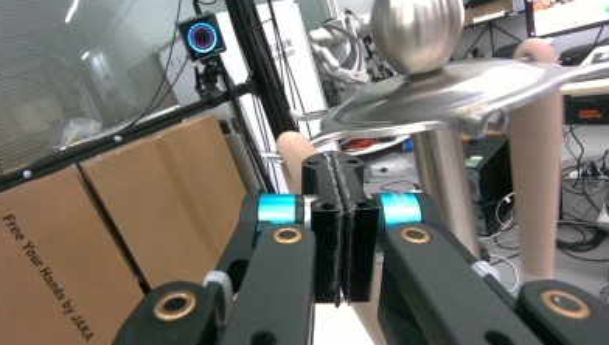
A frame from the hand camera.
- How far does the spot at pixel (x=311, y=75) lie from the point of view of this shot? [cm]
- About 242.7 centimetres from the camera.
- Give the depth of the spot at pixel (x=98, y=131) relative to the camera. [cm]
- It's 202.2 centimetres away.
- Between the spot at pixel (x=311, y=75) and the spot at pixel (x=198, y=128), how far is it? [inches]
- I'd say 36.3 inches.
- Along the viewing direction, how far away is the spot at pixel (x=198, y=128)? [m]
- I'd estimate 1.989 metres.
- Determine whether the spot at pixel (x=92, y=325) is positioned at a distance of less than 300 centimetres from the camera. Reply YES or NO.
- YES
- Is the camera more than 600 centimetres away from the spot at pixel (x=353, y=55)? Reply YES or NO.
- NO
